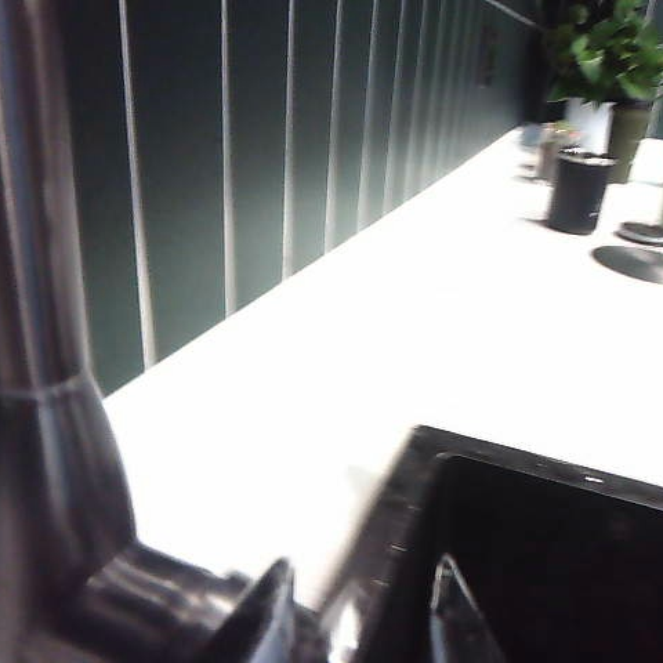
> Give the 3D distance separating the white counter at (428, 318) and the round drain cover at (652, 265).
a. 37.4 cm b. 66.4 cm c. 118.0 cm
a
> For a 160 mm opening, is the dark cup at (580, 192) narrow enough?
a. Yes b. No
a
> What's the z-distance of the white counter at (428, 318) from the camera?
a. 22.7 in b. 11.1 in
a
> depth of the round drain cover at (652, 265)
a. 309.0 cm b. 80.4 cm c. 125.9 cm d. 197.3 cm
b
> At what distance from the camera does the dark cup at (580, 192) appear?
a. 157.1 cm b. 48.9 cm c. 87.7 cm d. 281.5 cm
c
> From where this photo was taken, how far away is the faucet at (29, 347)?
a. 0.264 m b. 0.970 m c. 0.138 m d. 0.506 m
c
